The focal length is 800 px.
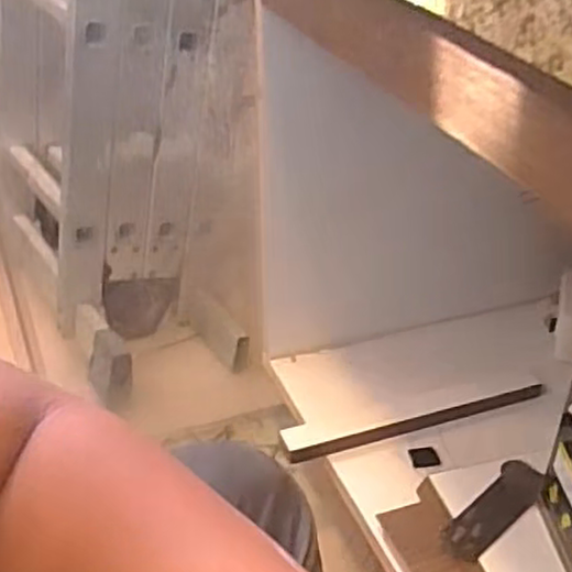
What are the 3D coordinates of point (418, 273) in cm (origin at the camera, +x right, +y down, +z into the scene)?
(22.0, -1.7, 132.6)

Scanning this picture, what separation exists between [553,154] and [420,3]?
0.115m

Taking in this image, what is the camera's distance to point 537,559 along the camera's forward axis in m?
0.662

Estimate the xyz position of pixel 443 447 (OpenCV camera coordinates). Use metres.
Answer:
(0.172, 0.176, 0.848)

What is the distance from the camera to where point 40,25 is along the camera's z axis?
52.92 inches

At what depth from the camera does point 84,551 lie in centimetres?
21.6

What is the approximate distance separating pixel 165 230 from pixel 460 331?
47.8 centimetres

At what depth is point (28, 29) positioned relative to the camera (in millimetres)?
1362

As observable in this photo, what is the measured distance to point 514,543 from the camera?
68.6cm

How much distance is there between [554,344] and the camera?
993 millimetres

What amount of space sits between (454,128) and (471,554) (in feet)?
1.257

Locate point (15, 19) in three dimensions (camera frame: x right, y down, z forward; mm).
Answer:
(-426, -413, 1355)

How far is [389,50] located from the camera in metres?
0.572

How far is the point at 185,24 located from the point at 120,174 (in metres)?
0.301

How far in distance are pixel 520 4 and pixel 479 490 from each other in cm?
49.8

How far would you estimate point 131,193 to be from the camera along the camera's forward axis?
121.6 centimetres

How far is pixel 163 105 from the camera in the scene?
45.77 inches
